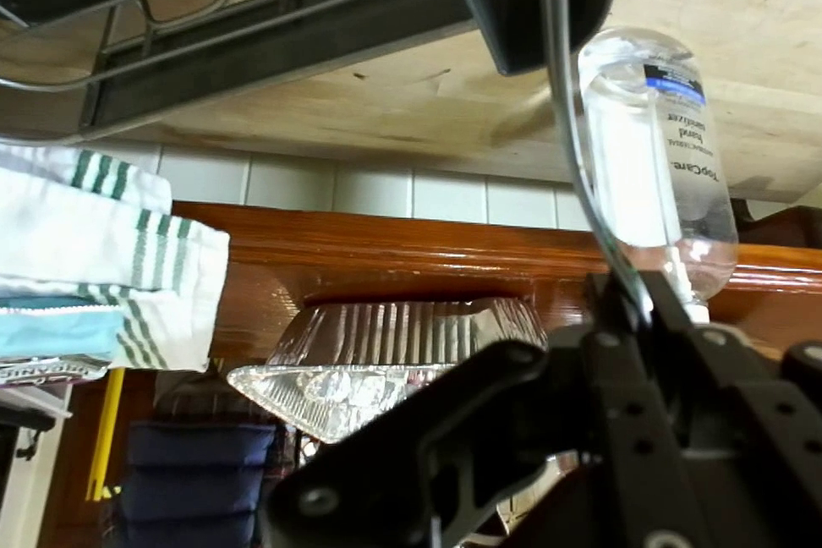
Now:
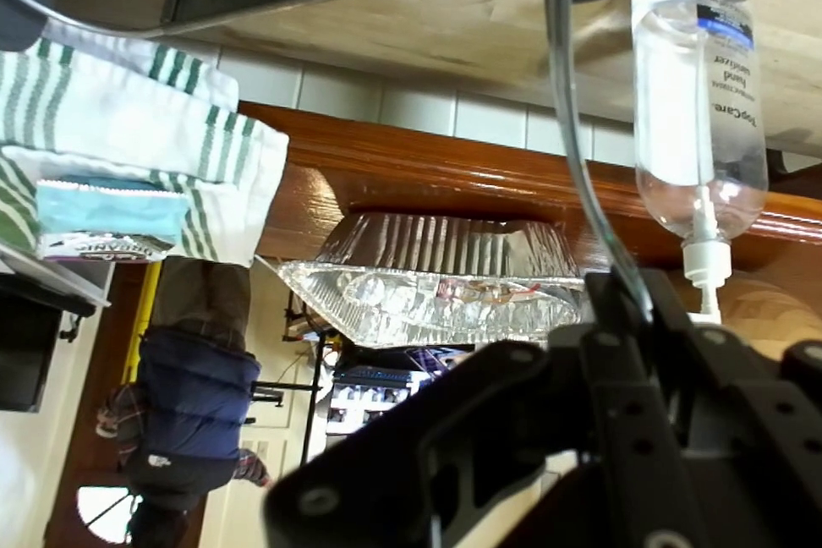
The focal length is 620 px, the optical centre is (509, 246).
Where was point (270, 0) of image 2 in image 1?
[195, 96]
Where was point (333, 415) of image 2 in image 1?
hidden
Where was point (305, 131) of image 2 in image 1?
[247, 227]
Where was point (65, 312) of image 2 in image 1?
[22, 428]
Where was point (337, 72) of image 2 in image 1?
[287, 160]
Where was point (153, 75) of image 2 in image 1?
[76, 183]
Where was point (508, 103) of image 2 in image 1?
[466, 176]
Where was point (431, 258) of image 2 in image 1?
[394, 348]
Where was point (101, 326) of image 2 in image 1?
[62, 439]
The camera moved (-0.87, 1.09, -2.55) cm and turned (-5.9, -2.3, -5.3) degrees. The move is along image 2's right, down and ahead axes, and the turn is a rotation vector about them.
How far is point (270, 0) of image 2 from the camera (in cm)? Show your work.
Same point in image 1: (195, 96)
Lens distortion: small
Without the rotation = (195, 96) rotated by (5.9, 2.3, 5.3) degrees = (234, 2)
Parallax in x = 234 - 270 = -36 px
Pixels from centre = 234 - 509 = -275 px
Depth = (focal length * move right - pixels from centre * move ahead) / parallax = (620 * (-0.87) - (-275) * (-2.55)) / (-36) = (-539.4 - 701.25) / (-36) = -1240.65 / (-36) = 34.5 cm
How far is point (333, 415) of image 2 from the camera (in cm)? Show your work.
Same point in image 1: hidden, so can't triangulate
Estimated depth ~ 311.8 cm
